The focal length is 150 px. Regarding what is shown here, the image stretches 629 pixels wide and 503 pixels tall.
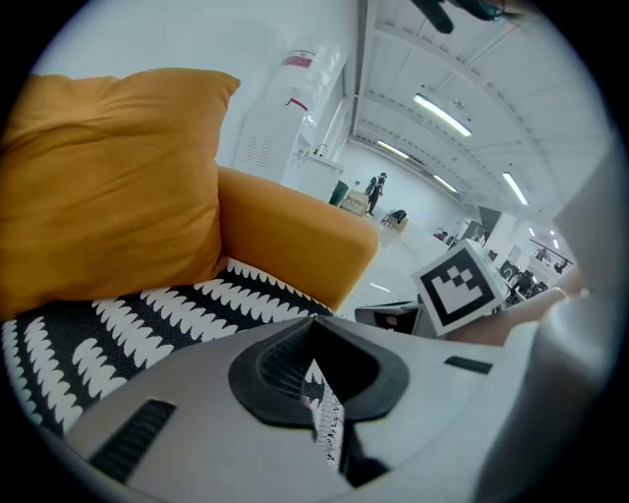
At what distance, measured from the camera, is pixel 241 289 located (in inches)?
8.86

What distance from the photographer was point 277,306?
8.90 inches

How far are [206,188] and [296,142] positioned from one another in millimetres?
558

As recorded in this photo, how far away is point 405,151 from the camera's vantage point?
154.84 inches

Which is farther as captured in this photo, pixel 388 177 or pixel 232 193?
pixel 388 177

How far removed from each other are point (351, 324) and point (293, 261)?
0.556ft

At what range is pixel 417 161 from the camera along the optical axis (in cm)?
405.3

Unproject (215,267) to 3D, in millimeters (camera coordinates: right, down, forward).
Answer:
(-164, 33, 223)

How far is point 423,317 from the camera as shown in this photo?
0.124 meters

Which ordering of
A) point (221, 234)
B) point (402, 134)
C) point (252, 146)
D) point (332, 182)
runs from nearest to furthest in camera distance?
point (221, 234), point (252, 146), point (332, 182), point (402, 134)

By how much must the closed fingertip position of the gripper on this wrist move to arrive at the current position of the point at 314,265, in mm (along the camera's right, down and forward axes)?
(-4, -24, 137)

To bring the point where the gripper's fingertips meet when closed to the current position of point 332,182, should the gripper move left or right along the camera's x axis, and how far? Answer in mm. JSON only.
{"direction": "right", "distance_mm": 211}

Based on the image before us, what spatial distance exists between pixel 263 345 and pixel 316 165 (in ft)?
5.594

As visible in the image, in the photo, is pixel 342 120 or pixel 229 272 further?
pixel 342 120

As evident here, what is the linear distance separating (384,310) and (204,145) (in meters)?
0.304

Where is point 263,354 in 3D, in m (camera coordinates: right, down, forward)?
(-0.024, 0.051, 0.061)

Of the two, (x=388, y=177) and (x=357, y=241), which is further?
(x=388, y=177)

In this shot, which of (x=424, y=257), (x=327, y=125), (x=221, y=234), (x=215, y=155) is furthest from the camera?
(x=424, y=257)

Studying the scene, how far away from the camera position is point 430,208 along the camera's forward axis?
458.6 centimetres

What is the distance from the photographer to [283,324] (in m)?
0.094

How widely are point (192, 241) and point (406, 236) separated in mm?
4353

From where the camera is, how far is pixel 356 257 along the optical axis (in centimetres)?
23.3

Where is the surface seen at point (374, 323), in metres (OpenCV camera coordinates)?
(0.082, 0.100, 0.175)

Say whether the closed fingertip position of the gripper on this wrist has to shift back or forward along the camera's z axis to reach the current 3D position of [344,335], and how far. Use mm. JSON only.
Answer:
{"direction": "back", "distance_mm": 33}

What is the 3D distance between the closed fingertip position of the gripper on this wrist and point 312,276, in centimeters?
14.6

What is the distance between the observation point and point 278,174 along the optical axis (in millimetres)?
604

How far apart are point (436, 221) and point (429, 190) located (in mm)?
1236
